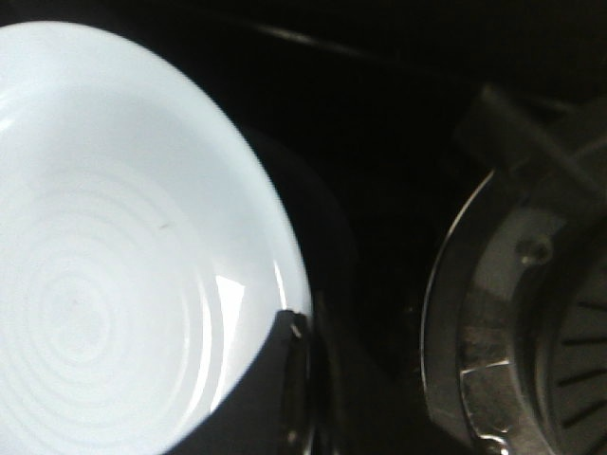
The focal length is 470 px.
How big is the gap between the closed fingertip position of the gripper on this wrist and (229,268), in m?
0.034

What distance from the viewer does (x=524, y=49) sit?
168mm

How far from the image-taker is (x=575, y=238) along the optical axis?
147 mm

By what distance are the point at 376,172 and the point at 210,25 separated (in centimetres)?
8.9

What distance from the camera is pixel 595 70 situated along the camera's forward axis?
0.163 m

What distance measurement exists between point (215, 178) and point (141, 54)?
3.8 centimetres

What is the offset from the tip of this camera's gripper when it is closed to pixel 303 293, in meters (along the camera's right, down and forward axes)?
(-0.002, -0.012, 0.004)

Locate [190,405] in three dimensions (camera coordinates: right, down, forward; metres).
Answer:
(-0.032, 0.055, 0.138)

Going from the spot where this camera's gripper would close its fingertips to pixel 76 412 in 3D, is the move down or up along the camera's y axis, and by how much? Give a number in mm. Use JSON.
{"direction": "down", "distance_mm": 28}

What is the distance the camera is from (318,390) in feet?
0.282

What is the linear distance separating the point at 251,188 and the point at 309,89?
6.9 centimetres

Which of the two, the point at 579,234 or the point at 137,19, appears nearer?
the point at 579,234

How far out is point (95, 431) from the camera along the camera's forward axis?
143mm

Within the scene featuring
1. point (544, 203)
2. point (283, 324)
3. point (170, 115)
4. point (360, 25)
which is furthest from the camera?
point (360, 25)

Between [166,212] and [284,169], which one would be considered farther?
[284,169]

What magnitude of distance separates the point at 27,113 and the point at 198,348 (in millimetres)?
88

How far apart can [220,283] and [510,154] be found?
0.361 ft

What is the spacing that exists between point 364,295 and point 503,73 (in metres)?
0.095

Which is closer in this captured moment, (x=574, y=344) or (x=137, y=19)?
(x=574, y=344)

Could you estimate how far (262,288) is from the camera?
5.13 inches

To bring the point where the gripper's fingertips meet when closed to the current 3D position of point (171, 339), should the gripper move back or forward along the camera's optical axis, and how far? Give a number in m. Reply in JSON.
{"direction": "forward", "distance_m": 0.022}

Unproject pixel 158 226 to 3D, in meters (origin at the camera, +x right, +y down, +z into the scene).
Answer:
(-0.042, 0.003, 0.140)

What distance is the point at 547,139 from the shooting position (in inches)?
6.07

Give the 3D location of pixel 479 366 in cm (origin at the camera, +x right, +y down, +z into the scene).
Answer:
(6.0, 5.0, 15.8)

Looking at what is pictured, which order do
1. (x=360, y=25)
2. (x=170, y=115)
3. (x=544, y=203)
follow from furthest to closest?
(x=360, y=25)
(x=544, y=203)
(x=170, y=115)

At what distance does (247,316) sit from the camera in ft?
0.438

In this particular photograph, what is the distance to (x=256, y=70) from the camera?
7.26 inches
